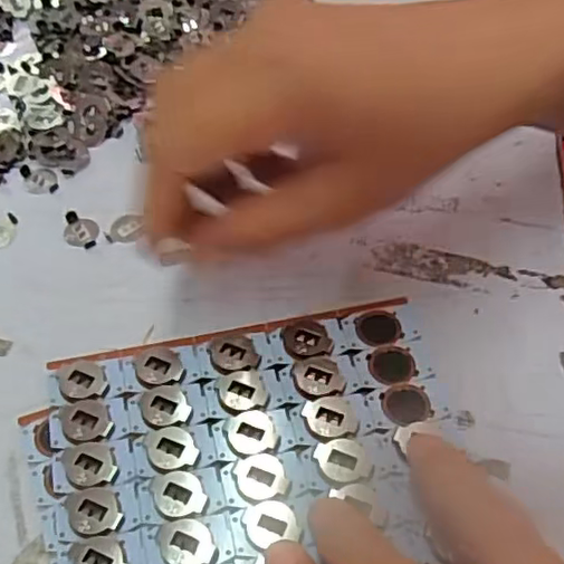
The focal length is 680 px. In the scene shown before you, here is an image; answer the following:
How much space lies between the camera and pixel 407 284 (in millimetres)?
300

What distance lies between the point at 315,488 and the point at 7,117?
0.263m

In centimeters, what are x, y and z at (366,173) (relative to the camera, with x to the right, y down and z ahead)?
(2.7, -3.2, 23.0)

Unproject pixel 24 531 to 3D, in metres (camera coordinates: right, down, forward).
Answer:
(-0.094, 0.091, 0.232)

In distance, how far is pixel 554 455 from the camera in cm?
25.1

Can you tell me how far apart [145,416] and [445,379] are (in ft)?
0.385

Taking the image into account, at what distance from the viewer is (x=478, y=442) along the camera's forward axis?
0.254 m

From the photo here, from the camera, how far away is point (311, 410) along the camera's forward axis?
0.832 feet

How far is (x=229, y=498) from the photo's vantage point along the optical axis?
235mm

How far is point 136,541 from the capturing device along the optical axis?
225 millimetres

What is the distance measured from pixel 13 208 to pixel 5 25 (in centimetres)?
14.8

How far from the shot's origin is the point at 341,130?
0.719 ft

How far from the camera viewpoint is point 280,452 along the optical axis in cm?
24.6

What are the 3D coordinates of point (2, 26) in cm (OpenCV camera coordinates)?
(-16.5, -14.5, 42.0)

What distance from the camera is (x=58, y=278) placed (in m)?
0.306
